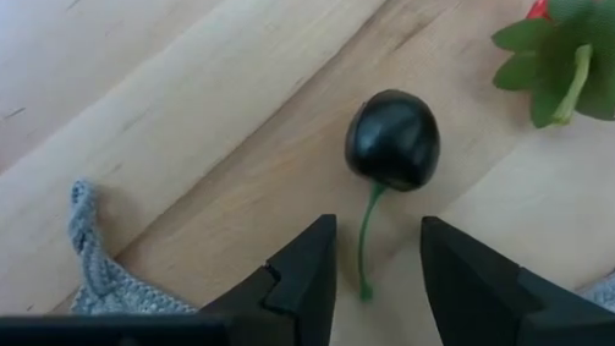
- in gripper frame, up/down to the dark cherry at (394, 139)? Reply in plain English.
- In the tool frame, the up-or-down offset from the tool line to the dark cherry at (394, 139) is 2.7 cm up.
